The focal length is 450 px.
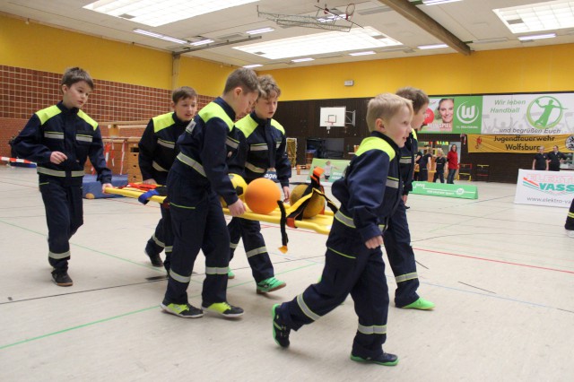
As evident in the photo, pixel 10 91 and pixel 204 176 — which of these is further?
pixel 10 91

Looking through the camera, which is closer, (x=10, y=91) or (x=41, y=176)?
(x=41, y=176)

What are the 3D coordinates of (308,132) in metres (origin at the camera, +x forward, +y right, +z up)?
(27.20, 1.32, 3.54)

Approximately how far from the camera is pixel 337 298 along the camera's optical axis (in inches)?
101

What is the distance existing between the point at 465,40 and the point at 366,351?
2075 cm

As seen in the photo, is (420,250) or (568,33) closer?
(420,250)

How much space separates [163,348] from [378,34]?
19303 mm

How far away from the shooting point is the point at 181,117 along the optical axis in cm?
420

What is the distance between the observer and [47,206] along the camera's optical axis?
3.82 meters

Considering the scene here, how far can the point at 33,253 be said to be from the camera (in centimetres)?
472

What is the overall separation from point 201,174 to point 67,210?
4.91 feet

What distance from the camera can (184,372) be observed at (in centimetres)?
234

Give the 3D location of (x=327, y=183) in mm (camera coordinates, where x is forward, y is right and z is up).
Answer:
(16453, 1487, 278)

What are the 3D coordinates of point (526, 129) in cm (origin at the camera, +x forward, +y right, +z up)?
(2091, 1111, 284)

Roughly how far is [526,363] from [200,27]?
19.2 m

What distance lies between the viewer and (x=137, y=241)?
221 inches

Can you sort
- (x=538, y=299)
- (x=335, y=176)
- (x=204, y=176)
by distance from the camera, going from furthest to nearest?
(x=335, y=176) → (x=538, y=299) → (x=204, y=176)

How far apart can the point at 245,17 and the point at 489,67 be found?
478 inches

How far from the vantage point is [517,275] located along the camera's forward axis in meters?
4.60

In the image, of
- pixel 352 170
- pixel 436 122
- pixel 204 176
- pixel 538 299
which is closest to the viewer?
pixel 352 170

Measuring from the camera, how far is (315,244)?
586 cm

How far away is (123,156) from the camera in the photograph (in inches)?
491

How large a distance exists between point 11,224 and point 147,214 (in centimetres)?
212
